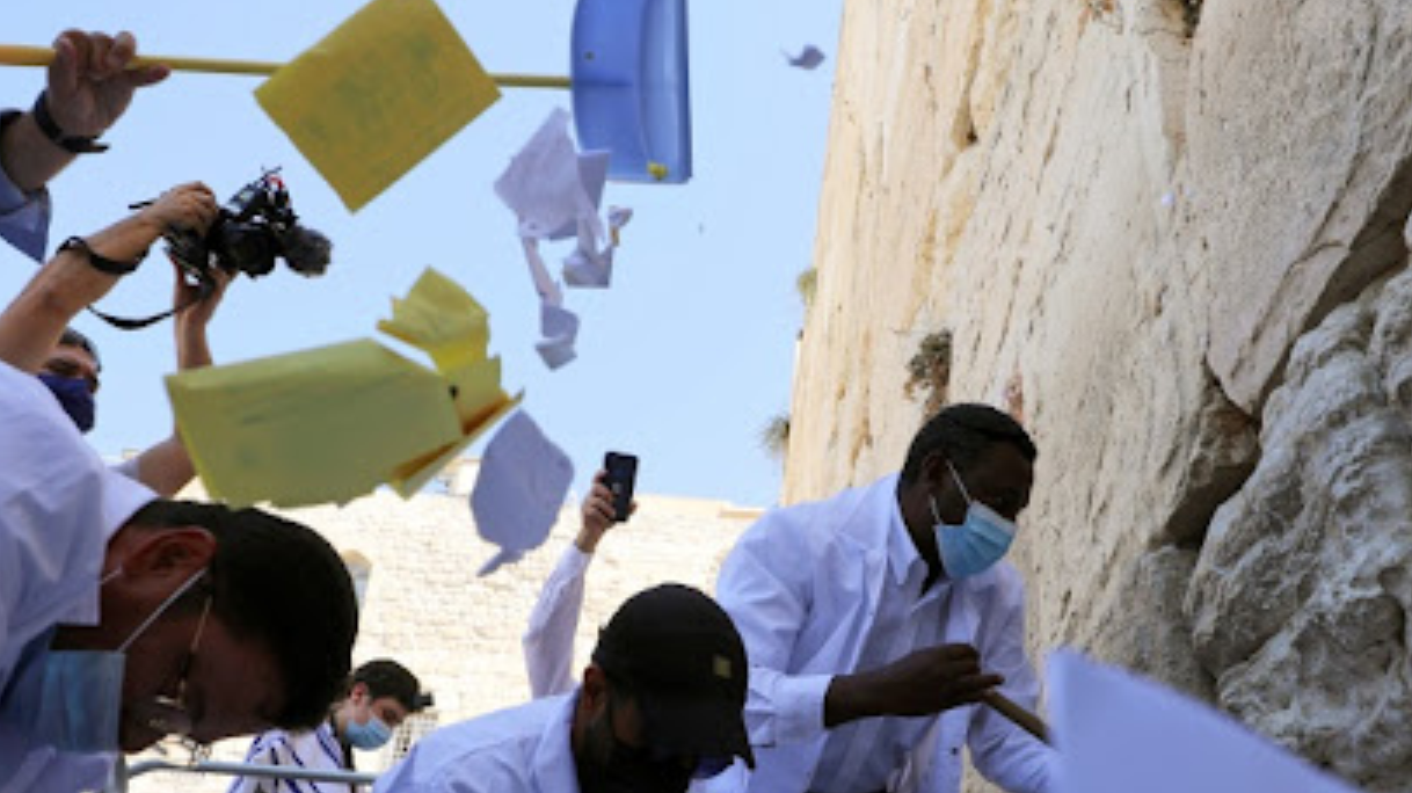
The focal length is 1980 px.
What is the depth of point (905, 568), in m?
2.123
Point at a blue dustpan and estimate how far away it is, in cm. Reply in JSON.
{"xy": [634, 67], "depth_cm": 225.7}
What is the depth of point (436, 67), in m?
1.782
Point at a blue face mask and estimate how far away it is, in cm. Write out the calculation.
Location: (78, 690)
Endpoints: (26, 735), (203, 575)
Span in pixels = √((203 − 26)² + (735 − 575)²) = 239 px
Actual span ≈ 16.8 cm
Depth = focal length × actual span ÷ span in pixels = 1980 × 16.8 ÷ 239 = 139.2 cm
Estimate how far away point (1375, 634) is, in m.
1.469
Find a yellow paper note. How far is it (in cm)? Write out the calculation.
Location: (311, 422)
Endpoints: (182, 433), (457, 415)
Span in pixels = √((457 − 182)² + (433 − 415)²) = 276 px
Actual span ≈ 19.6 cm
Depth = focal length × actual span ÷ span in pixels = 1980 × 19.6 ÷ 276 = 140.6 cm
